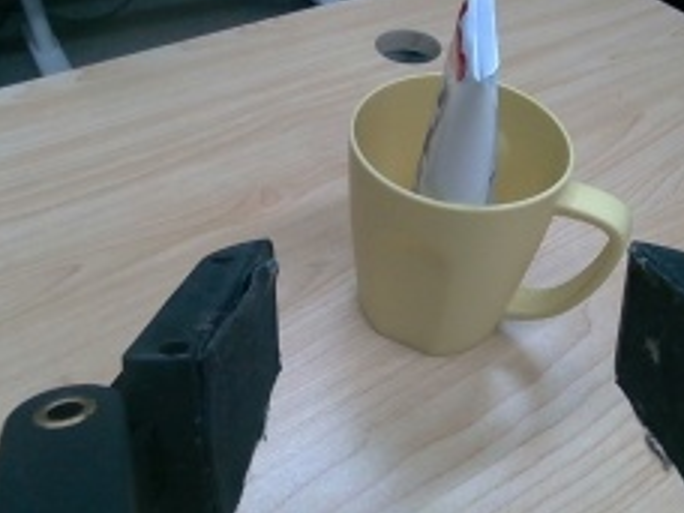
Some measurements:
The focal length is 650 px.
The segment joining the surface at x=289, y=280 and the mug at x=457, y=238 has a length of 11.9 cm.
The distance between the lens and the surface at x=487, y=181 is 21.9 cm.
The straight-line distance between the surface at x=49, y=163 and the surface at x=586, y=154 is 32.4 cm.
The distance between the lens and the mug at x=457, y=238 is 23.3 cm.
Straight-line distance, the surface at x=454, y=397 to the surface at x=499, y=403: 2.0 cm.
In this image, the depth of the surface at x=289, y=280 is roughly 32.9 cm.
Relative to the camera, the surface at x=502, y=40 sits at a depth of 49.8 cm.
